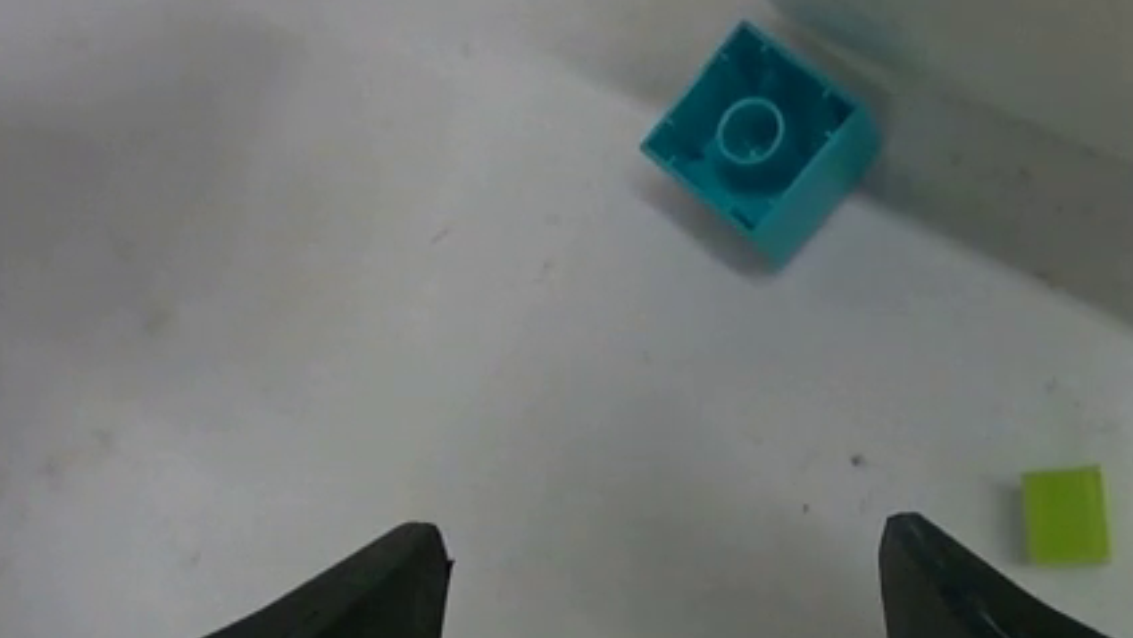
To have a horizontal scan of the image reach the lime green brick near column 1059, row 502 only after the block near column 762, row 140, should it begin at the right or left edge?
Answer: Left
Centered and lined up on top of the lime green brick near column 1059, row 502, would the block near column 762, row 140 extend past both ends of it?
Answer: Yes
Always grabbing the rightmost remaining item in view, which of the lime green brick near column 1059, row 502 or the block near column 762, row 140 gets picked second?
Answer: The block
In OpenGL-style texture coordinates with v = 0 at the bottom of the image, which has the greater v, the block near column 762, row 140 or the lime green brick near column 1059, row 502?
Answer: The block
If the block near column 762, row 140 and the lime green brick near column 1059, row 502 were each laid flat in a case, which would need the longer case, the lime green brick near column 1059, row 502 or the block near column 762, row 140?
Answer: The block
